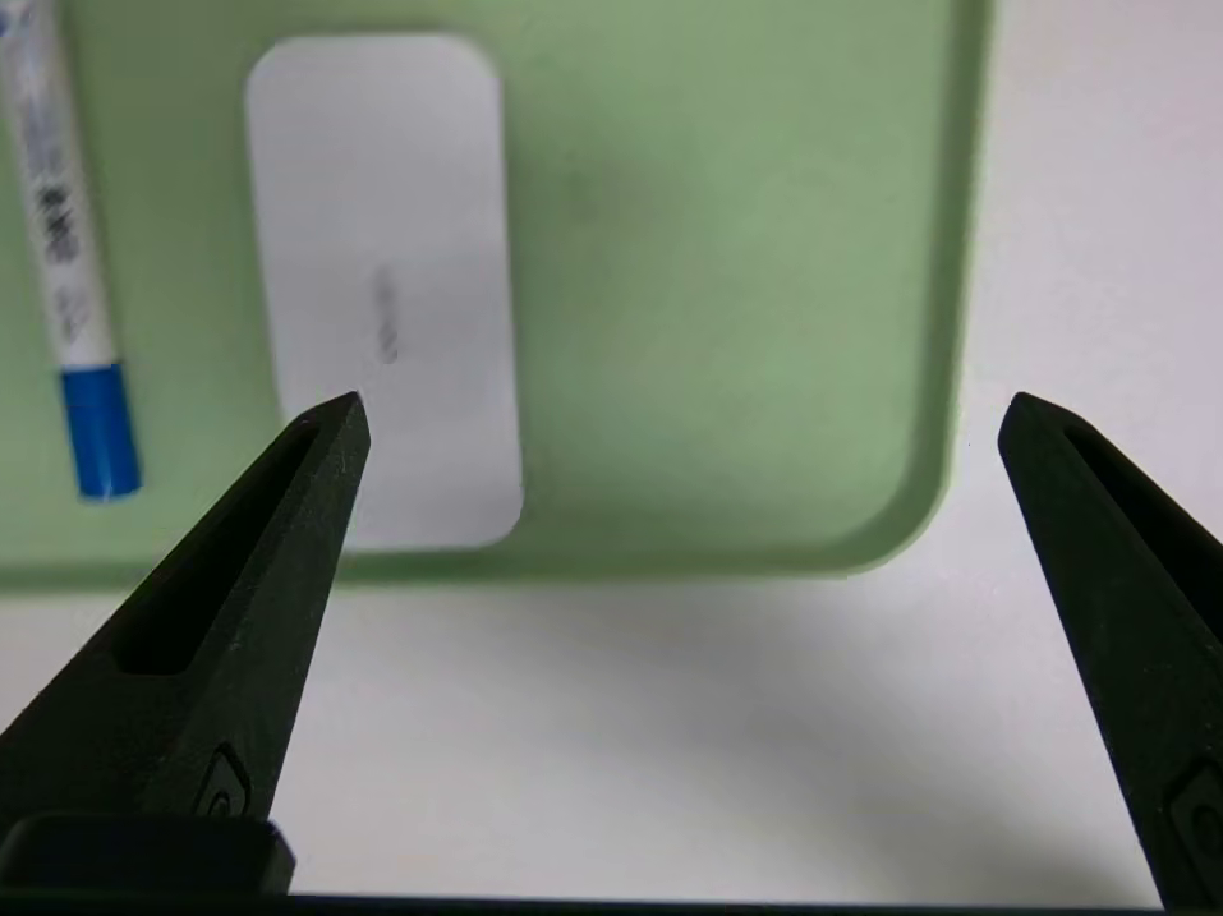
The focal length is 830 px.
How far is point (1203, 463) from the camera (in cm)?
25.9
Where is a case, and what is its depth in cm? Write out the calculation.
Location: (384, 225)
Endpoints: (264, 298), (510, 285)
Span in the image = √((510 − 264)² + (298 − 285)²) = 246 px
True span ≈ 6.1 cm
Depth = focal length × true span ÷ span in the image = 830 × 6.1 ÷ 246 = 20.6 cm
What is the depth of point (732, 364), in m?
0.243
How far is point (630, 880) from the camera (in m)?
0.298
